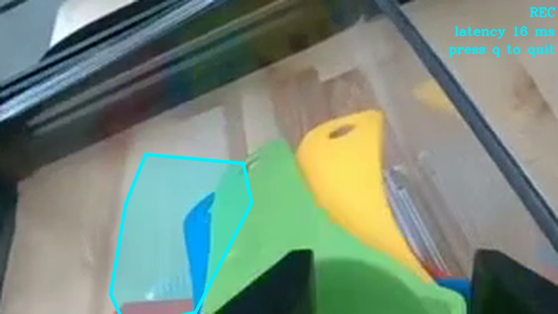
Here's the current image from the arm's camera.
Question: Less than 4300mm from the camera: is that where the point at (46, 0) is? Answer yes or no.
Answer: yes

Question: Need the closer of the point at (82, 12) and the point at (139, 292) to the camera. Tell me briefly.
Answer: The point at (139, 292), by the look of it.

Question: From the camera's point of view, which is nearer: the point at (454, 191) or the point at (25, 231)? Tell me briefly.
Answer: The point at (454, 191) is nearer the lens.

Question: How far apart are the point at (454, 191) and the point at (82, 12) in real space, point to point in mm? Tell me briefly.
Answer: About 334mm, straight-line.

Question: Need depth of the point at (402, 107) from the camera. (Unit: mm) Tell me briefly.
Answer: The camera is 280mm from the point at (402, 107).

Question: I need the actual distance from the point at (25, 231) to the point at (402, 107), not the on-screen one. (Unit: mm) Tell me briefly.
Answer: ~216mm

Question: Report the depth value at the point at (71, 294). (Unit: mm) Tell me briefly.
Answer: Looks like 304mm.

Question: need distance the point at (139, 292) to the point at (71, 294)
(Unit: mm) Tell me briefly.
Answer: Best guess: 41mm.

